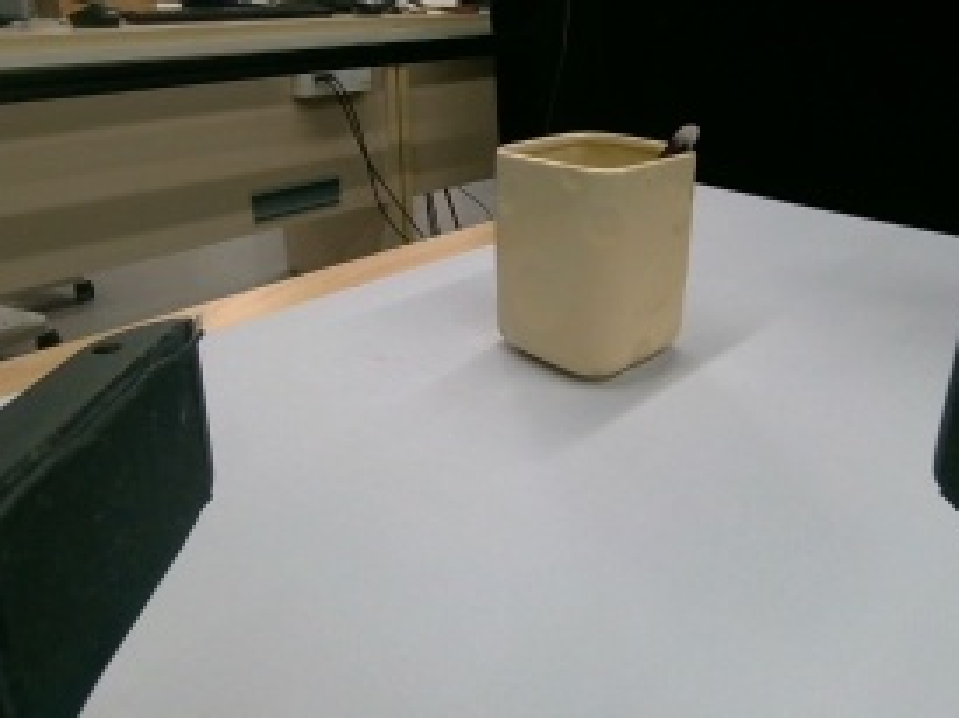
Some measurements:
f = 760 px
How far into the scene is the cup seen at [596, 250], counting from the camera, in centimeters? 35.1 cm
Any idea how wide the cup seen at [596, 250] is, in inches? 3.8 in
